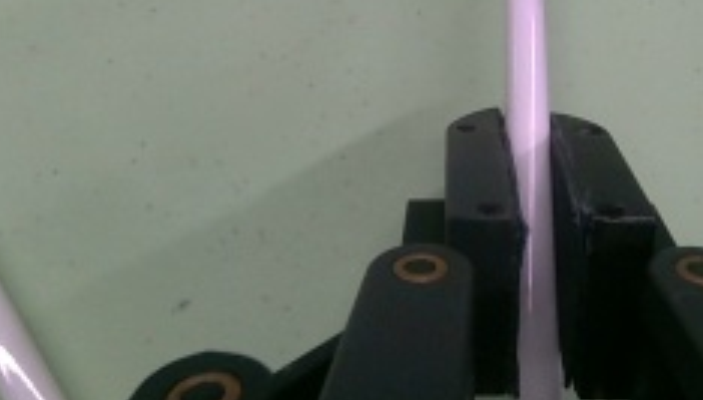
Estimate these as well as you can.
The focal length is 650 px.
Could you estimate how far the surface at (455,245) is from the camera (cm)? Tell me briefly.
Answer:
From the lens, the surface at (455,245) is about 7.6 centimetres away.
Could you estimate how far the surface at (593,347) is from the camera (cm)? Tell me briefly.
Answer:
From the lens, the surface at (593,347) is about 7.6 centimetres away.
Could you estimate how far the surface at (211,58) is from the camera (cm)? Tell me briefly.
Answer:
From the lens, the surface at (211,58) is about 11.5 centimetres away.
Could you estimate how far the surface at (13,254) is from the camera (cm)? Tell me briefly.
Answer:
From the lens, the surface at (13,254) is about 10.7 centimetres away.
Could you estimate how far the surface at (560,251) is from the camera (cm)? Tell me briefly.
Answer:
From the lens, the surface at (560,251) is about 8.4 centimetres away.
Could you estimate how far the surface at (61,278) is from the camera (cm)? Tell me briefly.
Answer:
From the lens, the surface at (61,278) is about 10.6 centimetres away.
